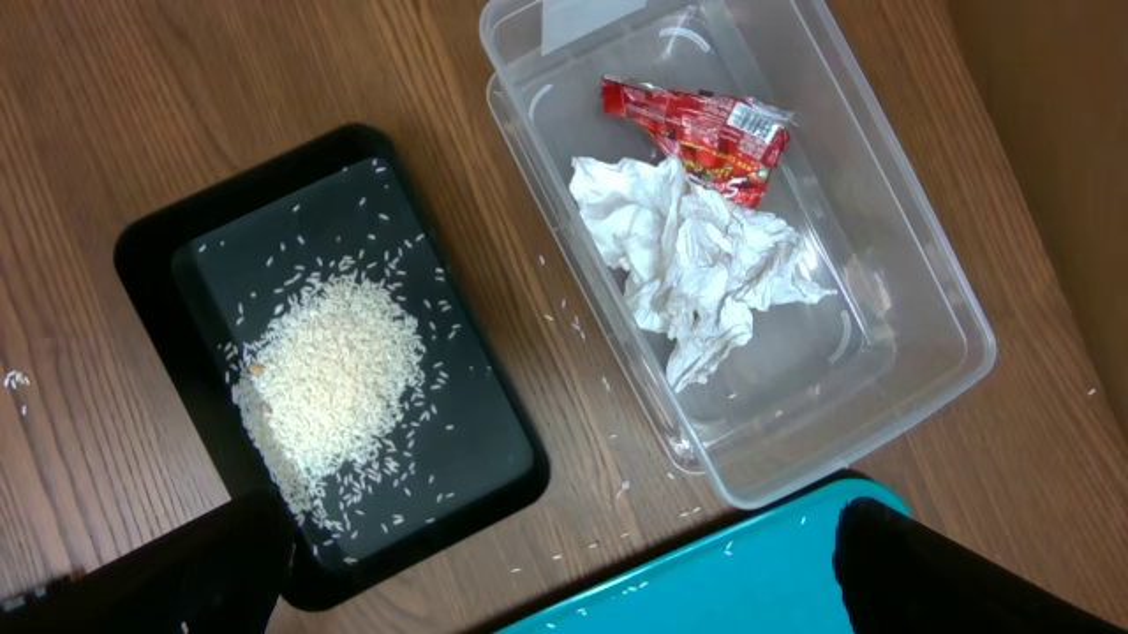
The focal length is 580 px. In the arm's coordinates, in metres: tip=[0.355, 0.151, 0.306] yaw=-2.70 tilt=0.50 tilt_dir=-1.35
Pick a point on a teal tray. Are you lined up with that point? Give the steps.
Teal tray: pixel (746, 582)
Where the gripper would land: (513, 382)
Gap right in the picture ≈ 0.170 m
Gap up in the picture ≈ -0.146 m
Picture right, in the arm's axes = (cos(yaw), sin(yaw)) = (cos(-2.70), sin(-2.70)) = (-0.904, -0.427)
Picture up, in the arm's axes = (-sin(yaw), cos(yaw)) = (0.427, -0.904)
Move = gap right × picture right + gap up × picture up = 0.170 × (-0.904, -0.427) + (-0.146) × (0.427, -0.904) = (-0.216, 0.059) m
Goal = tip + move = (0.355, 0.151) + (-0.216, 0.059) = (0.139, 0.210) m
Distance to move = √((-0.216)² + 0.059²) = 0.224 m
Lined up (within 0.02 m)? 0.224 ≥ 0.02, so no
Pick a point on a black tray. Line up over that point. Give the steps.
Black tray: pixel (194, 254)
Where the gripper would land: (513, 382)
Gap right in the picture ≈ -0.218 m
Gap up in the picture ≈ 0.086 m
Picture right, in the arm's axes = (cos(yaw), sin(yaw)) = (cos(-2.70), sin(-2.70)) = (-0.904, -0.427)
Picture up, in the arm's axes = (-sin(yaw), cos(yaw)) = (0.427, -0.904)
Move = gap right × picture right + gap up × picture up = -0.218 × (-0.904, -0.427) + 0.086 × (0.427, -0.904) = (0.234, 0.015) m
Goal = tip + move = (0.355, 0.151) + (0.234, 0.015) = (0.589, 0.166) m
Distance to move = √(0.234² + 0.015²) = 0.234 m
Lined up already (within 0.02 m)? 0.234 ≥ 0.02, so no
